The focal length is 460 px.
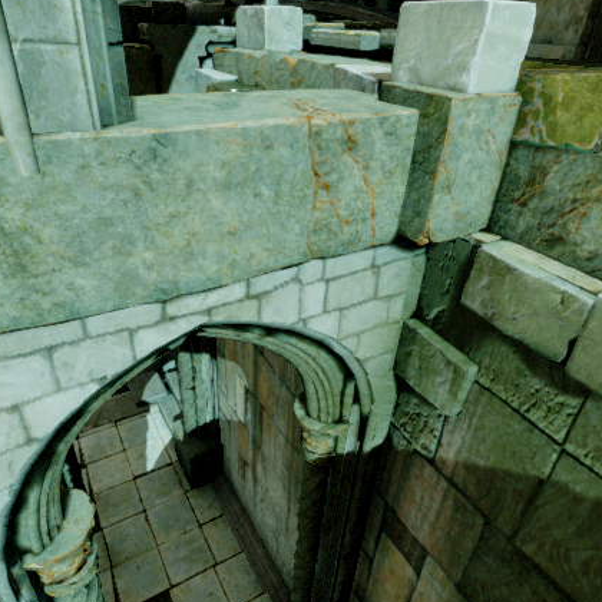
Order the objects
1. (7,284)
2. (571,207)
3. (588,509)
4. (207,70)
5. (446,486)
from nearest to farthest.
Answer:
(7,284), (571,207), (588,509), (446,486), (207,70)

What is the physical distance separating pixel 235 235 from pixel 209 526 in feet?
25.9

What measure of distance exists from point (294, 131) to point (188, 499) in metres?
8.56

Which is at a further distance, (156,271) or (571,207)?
(571,207)

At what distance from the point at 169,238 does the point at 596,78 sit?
82.0 inches

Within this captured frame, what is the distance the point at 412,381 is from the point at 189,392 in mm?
5825

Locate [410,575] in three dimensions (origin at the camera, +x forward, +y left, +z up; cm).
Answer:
(427, -100, -252)

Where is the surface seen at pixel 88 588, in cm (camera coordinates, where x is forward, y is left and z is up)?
(328, 155, -209)

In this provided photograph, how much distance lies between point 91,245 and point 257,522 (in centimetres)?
754

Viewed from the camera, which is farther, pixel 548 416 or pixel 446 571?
pixel 446 571

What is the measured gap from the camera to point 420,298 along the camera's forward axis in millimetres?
3309

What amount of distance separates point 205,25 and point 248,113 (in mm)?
4478

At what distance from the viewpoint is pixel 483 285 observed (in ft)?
8.93

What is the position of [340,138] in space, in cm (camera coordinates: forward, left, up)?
(224, -19, 79)

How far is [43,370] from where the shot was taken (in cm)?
202

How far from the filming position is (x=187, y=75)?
546 centimetres

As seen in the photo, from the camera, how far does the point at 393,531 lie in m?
4.34

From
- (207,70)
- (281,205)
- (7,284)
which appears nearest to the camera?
(7,284)

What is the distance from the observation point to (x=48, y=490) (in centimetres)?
266

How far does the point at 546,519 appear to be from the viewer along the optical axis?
9.31 ft

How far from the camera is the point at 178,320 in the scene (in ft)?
7.49

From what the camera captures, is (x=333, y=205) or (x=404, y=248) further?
(x=404, y=248)

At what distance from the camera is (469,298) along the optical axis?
2833 mm
